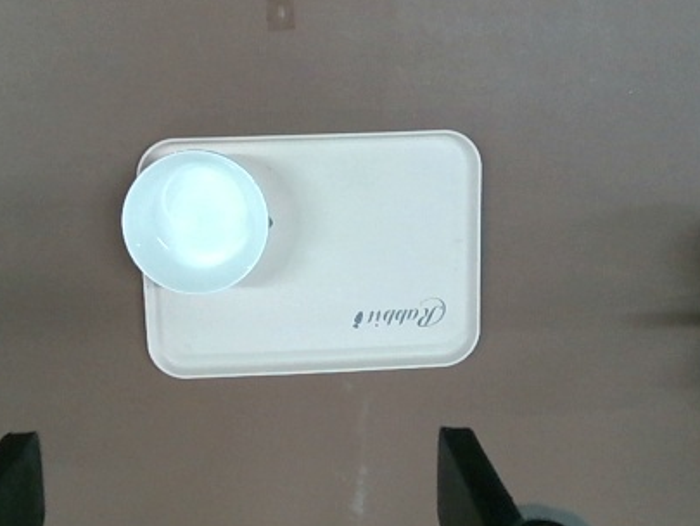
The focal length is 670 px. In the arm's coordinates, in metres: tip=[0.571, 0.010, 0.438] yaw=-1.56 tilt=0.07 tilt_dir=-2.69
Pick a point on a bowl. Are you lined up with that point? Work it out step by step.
Bowl: pixel (194, 208)
Where the gripper would land: (259, 193)
Offset right in the image ~ -0.056 m
Offset up in the image ~ -0.016 m
Image right, in the arm's axes = (cos(yaw), sin(yaw)) = (cos(-1.56), sin(-1.56)) = (0.011, -1.000)
Image up, in the arm's axes = (-sin(yaw), cos(yaw)) = (1.000, 0.011)
Move = offset right * image right + offset up * image up = -0.056 * (0.011, -1.000) + (-0.016) * (1.000, 0.011) = (-0.017, 0.056) m
Target = tip + move = (0.571, 0.010) + (-0.017, 0.056) = (0.554, 0.066) m
Distance to move = sqrt((-0.017)**2 + 0.056**2) = 0.059 m
Lined up (within 0.02 m)? 0.059 >= 0.02, so no
